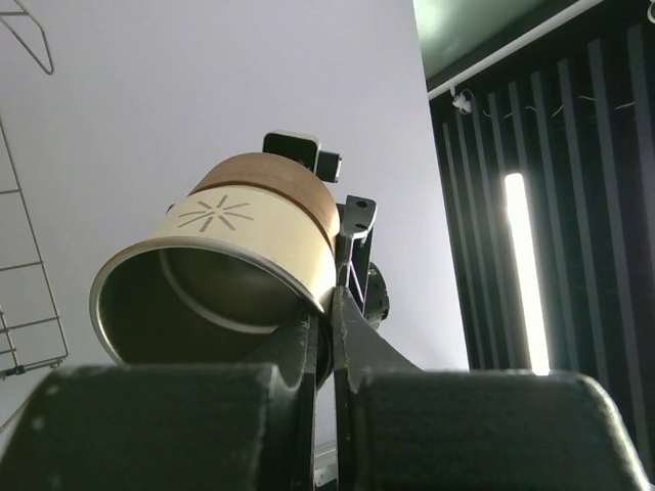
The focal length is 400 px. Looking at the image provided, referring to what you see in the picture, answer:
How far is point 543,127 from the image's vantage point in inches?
105.35

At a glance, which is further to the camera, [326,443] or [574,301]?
[574,301]

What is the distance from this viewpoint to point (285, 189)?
143mm

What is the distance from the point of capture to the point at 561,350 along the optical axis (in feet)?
9.03

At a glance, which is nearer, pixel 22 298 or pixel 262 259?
pixel 262 259

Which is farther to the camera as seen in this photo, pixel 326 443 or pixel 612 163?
pixel 612 163

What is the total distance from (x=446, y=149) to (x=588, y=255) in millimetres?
1719

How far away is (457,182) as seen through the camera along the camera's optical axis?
3.63m

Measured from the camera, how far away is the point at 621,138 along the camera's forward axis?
225.9cm

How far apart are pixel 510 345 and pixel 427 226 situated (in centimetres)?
285.9

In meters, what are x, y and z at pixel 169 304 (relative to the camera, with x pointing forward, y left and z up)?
(0.149, 0.060, -0.022)

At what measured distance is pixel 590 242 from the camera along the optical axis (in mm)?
2421

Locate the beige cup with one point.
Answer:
(246, 240)

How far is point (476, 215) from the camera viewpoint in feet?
11.07

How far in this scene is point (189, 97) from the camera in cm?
71.6

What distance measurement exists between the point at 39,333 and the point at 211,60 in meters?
0.56

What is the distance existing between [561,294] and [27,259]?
290.4 cm

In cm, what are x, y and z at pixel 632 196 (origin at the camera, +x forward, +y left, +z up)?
(224.7, -173.8, 26.9)
